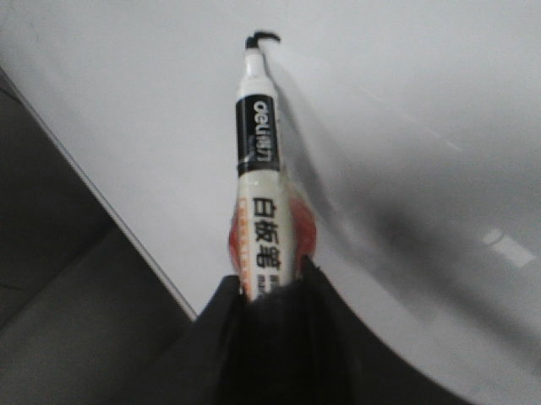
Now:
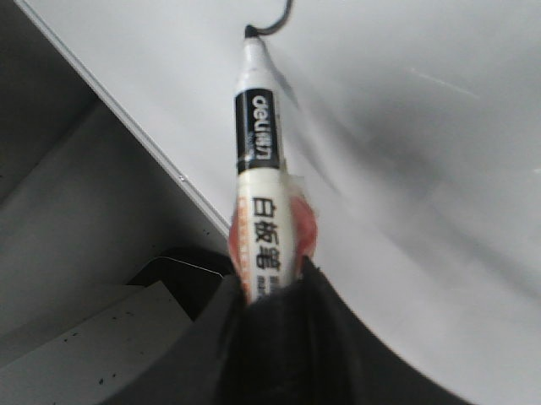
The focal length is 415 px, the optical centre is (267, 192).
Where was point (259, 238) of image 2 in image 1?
moved
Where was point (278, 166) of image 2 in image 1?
moved
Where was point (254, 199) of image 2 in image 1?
moved
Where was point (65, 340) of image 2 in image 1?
out of view
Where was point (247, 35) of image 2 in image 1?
moved
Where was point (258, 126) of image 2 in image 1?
moved
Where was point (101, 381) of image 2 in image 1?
out of view
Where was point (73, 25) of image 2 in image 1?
[118, 196]
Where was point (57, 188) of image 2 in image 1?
[69, 304]
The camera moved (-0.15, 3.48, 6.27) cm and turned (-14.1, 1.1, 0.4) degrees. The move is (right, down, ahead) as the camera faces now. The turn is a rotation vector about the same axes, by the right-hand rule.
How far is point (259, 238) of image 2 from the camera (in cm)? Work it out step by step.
Match in image 1: it moved, so can't triangulate
Estimated depth ≈ 11.7 cm
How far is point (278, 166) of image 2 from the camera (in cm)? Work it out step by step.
Match in image 1: it moved, so can't triangulate
Estimated depth ≈ 12.9 cm
